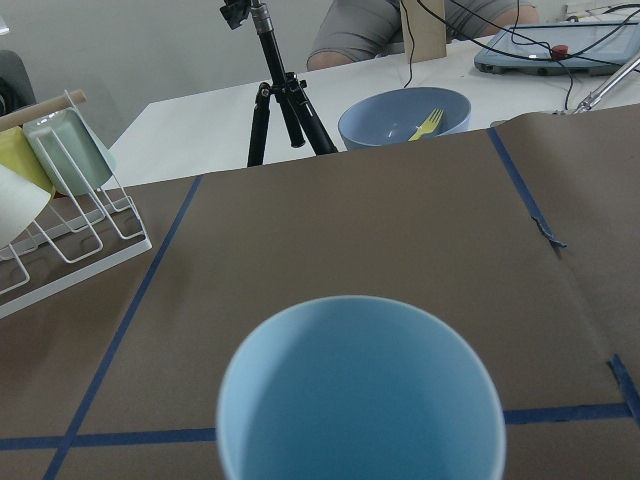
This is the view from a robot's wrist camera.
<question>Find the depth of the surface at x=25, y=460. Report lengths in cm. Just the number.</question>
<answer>35.1</answer>
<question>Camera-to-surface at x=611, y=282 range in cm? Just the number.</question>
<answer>36.6</answer>
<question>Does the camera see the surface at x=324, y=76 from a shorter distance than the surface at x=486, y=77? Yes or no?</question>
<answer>no</answer>
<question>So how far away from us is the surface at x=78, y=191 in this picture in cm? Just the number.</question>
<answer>51.5</answer>
